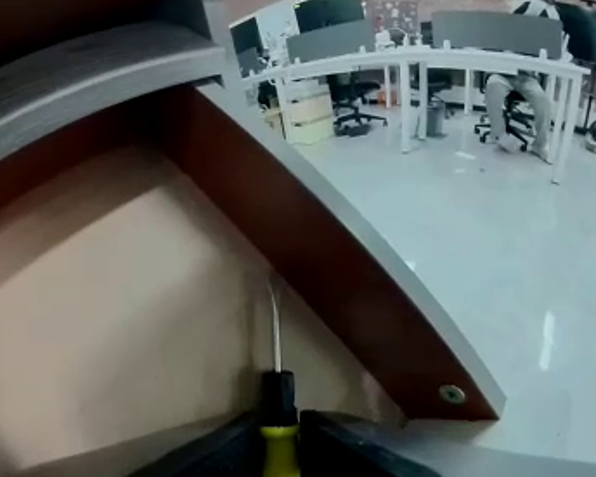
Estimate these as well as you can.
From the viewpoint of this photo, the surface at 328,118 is 2.90 metres away.
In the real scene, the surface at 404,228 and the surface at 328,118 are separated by 2.12 metres, point to point.
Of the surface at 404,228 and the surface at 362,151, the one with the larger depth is the surface at 362,151.
